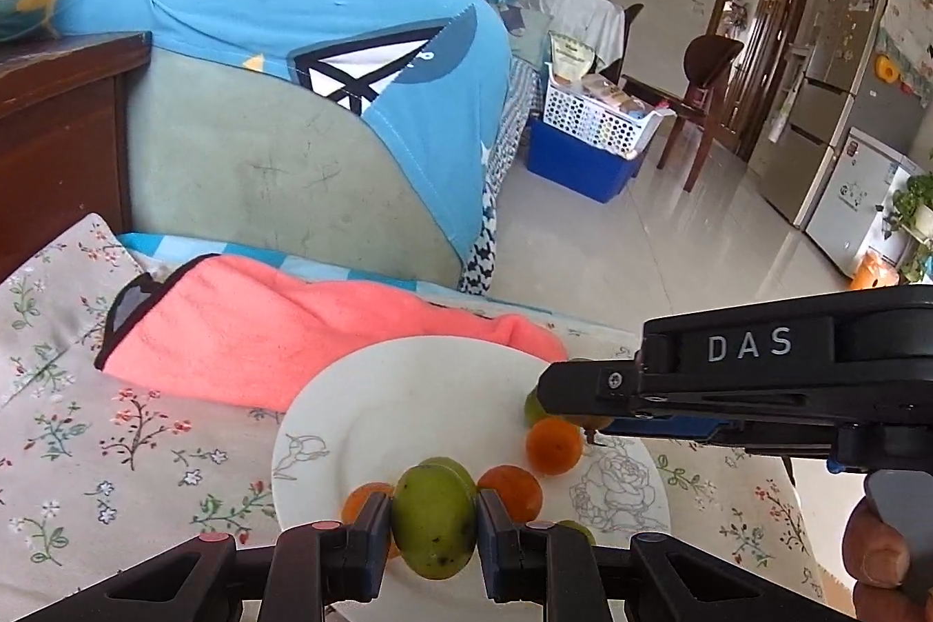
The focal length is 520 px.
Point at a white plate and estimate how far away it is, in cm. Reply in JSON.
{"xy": [393, 405], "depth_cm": 28.1}
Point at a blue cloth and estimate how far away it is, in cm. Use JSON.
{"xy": [282, 19], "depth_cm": 29.2}
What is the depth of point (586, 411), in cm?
16.0
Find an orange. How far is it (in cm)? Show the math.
Position in the image: (519, 489)
Edges: (492, 468), (539, 513)
Span in the image = √((539 - 492)² + (513 - 468)²) = 65 px
True span ≈ 3.0 cm
Depth = focal length · true span / span in the image = 520 · 3.0 / 65 = 24.0 cm
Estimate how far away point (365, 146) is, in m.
0.35
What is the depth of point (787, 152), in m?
2.46
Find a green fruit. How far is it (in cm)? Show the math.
Position in the image: (431, 505)
Edges: (433, 465), (433, 579)
Span in the image = 579 - 465 = 114 px
True span ≈ 3.3 cm
Depth = focal length · true span / span in the image = 520 · 3.3 / 114 = 15.1 cm
